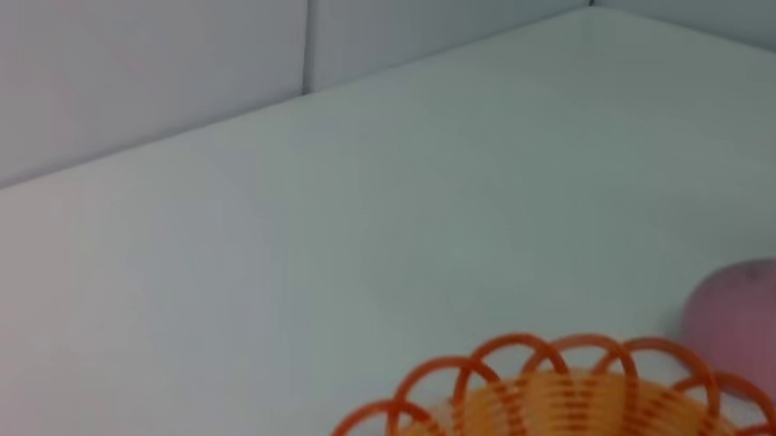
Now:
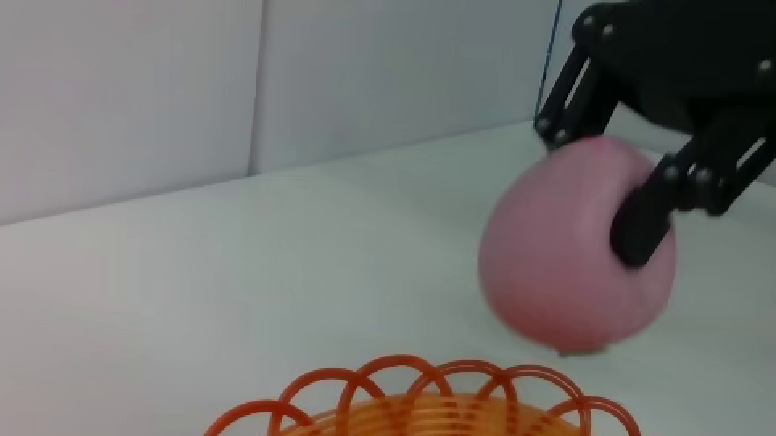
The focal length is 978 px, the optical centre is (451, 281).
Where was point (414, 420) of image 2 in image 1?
[529, 402]
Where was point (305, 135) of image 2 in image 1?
[358, 46]
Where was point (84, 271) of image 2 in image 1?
[152, 220]
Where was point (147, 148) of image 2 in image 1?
[200, 75]
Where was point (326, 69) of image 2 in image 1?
out of view
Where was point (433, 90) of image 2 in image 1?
out of view
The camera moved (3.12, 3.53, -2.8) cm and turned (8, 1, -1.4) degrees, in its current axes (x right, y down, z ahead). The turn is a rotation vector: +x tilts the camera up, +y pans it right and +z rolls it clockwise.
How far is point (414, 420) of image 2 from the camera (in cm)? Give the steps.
In image 1: (529, 402)
Lens distortion: small
Without the rotation = (529, 402) rotated by (-8, -1, 1.4) degrees = (509, 546)
Shift in y = 546 - 420 = 126 px
Pixels from centre = 546 - 281 = 265 px
Depth = (focal length × move down - pixels from centre × move ahead) / shift = (978 × 3.53 - 265 × (-2.8)) / 126 = (3452.34 - (-742)) / 126 = 4194.34 / 126 = 33.3 cm
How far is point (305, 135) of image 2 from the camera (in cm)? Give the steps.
In image 1: (358, 46)
Lens distortion: small
Without the rotation = (358, 46) rotated by (-8, -1, 1.4) degrees = (347, 184)
Shift in y = 184 - 135 = 49 px
Pixels from centre = 184 - 281 = -97 px
Depth = (focal length × move down - pixels from centre × move ahead) / shift = (978 × 3.53 - (-97) × (-2.8)) / 49 = (3452.34 - 271.6) / 49 = 3180.74 / 49 = 64.9 cm
